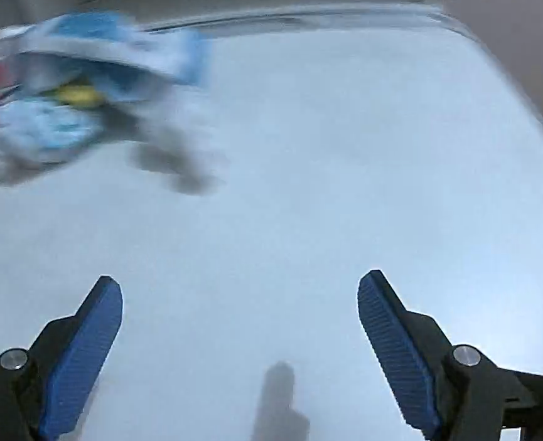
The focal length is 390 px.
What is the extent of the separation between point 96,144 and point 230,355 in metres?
0.187

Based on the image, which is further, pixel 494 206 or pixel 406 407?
pixel 494 206

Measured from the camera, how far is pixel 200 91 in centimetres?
29.1

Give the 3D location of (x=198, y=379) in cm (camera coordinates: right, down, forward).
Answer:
(-3.1, 7.1, 16.0)

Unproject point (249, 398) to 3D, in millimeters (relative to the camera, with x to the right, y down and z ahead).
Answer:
(-8, 77, 154)

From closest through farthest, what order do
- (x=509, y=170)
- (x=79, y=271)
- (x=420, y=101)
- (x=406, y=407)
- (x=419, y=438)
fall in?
(x=406, y=407) < (x=419, y=438) < (x=79, y=271) < (x=509, y=170) < (x=420, y=101)

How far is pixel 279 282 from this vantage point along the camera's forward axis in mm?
187

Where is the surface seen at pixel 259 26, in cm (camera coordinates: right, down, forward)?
(-1.0, -19.7, 35.7)

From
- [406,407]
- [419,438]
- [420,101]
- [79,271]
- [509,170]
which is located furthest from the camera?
[420,101]

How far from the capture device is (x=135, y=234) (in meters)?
0.210

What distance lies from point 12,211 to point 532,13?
2.722 feet

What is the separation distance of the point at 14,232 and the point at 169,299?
0.127 metres

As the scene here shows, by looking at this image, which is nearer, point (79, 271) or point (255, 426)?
point (255, 426)

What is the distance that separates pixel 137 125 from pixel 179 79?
5.6cm

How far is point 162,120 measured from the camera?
0.738 ft

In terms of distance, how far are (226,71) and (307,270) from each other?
0.196m

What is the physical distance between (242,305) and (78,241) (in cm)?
10.7

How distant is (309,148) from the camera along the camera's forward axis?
24.2 cm

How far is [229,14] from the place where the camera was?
1.229 feet

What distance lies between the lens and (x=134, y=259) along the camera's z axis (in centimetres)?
20.0

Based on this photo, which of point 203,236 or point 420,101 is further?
point 420,101

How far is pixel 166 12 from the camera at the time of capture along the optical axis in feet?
1.306

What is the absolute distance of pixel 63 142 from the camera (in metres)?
0.234
